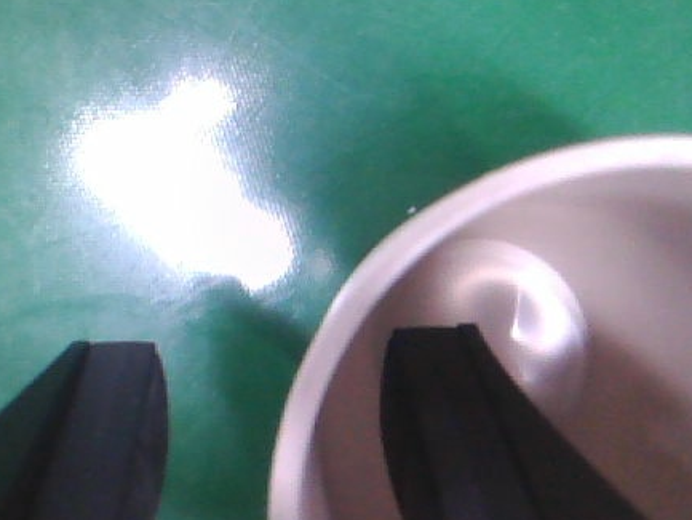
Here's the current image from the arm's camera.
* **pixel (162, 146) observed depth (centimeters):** 18.5
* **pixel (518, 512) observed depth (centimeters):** 7.9
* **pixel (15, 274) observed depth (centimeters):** 18.6
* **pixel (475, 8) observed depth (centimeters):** 18.3
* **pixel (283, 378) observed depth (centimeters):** 18.9
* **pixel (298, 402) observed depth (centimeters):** 9.0
